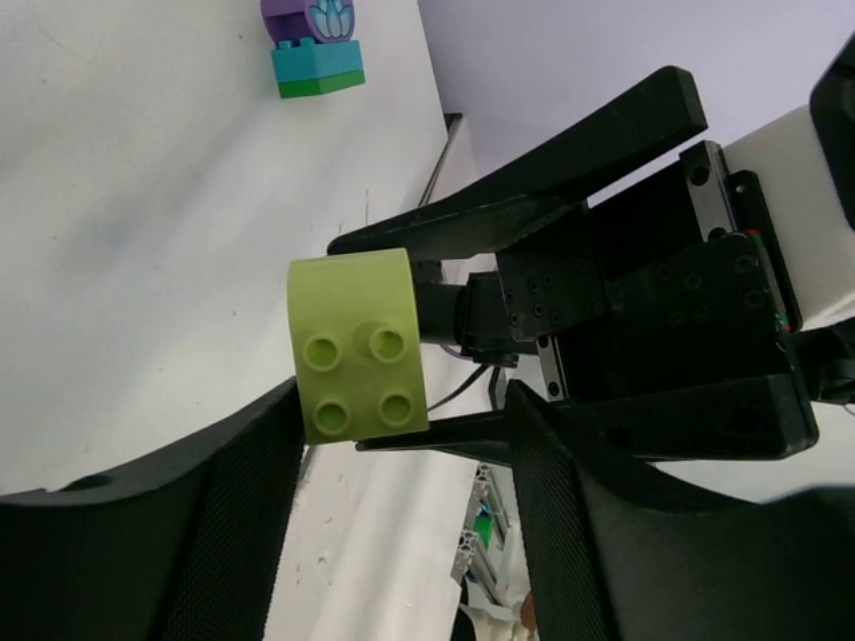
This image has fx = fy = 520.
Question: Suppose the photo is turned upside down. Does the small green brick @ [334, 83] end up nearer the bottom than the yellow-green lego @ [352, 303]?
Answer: Yes

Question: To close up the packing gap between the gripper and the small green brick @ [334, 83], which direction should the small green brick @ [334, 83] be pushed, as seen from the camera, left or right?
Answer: Right

